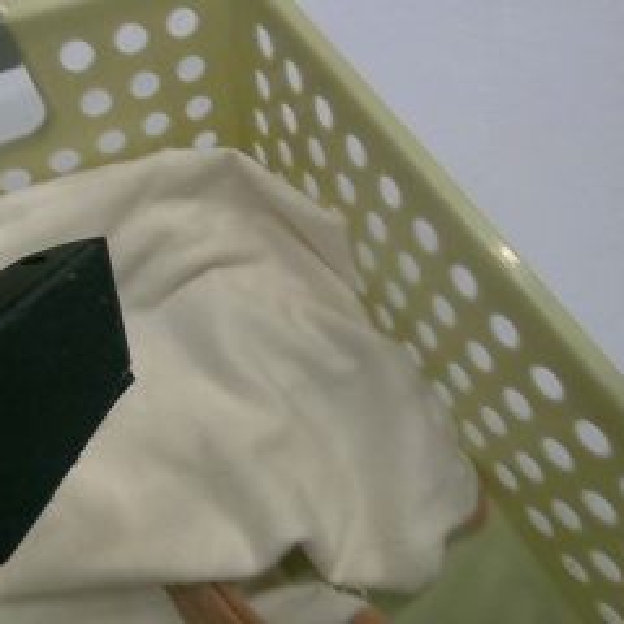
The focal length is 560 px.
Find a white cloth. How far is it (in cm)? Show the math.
Location: (274, 448)
Opposite edges: (112, 168), (161, 584)
Apparent span = sqrt((161 - 112)^2 + (584 - 168)^2) = 419 px
Real span ≈ 11.2 cm
Depth = focal length * real span / apparent span = 560 * 11.2 / 419 = 15.0 cm
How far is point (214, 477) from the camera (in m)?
0.144
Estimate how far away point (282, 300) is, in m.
0.175
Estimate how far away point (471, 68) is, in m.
0.260
